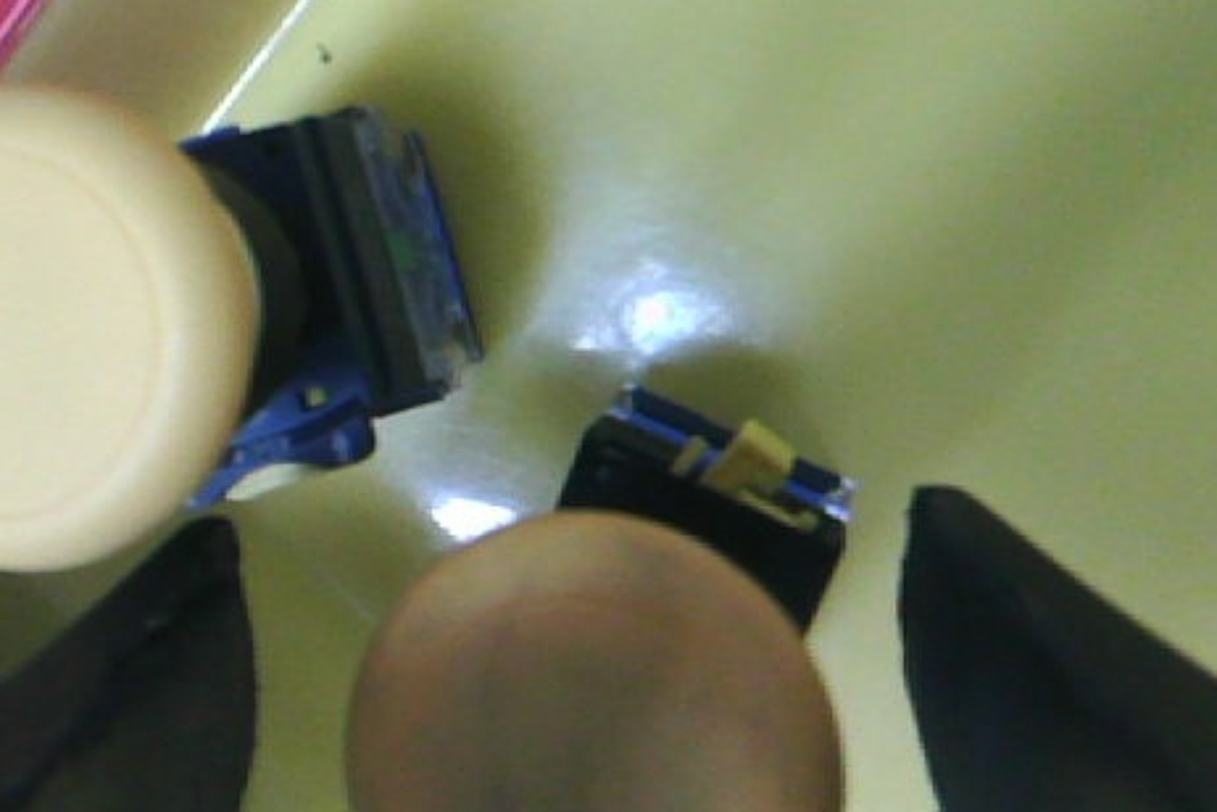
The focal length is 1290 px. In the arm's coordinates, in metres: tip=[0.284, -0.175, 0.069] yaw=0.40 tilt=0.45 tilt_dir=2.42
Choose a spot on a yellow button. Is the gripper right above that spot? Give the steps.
Yellow button: pixel (27, 293)
Spot straight below the gripper: (594, 607)
Error right in the image ~ -0.039 m
Error up in the image ~ 0.028 m
Image right, in the arm's axes = (cos(yaw), sin(yaw)) = (cos(0.40), sin(0.40)) = (0.921, 0.389)
Image up, in the arm's axes = (-sin(yaw), cos(yaw)) = (-0.389, 0.921)
Move = error right * image right + error up * image up = -0.039 * (0.921, 0.389) + 0.028 * (-0.389, 0.921) = (-0.047, 0.011) m
New position = tip + move = (0.284, -0.175) + (-0.047, 0.011) = (0.237, -0.164) m
Length of the move = sqrt((-0.047)**2 + 0.011**2) = 0.048 m
Lined up (within 0.02 m)? 0.048 >= 0.02, so no
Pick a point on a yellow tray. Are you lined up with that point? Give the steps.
Yellow tray: pixel (894, 43)
Spot straight below the gripper: (594, 607)
Error right in the image ~ 0.030 m
Error up in the image ~ 0.060 m
Image right, in the arm's axes = (cos(yaw), sin(yaw)) = (cos(0.40), sin(0.40)) = (0.921, 0.389)
Image up, in the arm's axes = (-sin(yaw), cos(yaw)) = (-0.389, 0.921)
Move = error right * image right + error up * image up = 0.030 * (0.921, 0.389) + 0.060 * (-0.389, 0.921) = (0.004, 0.067) m
New position = tip + move = (0.284, -0.175) + (0.004, 0.067) = (0.288, -0.108) m
Length of the move = sqrt(0.004**2 + 0.067**2) = 0.067 m
Lined up (within 0.02 m)? 0.067 >= 0.02, so no
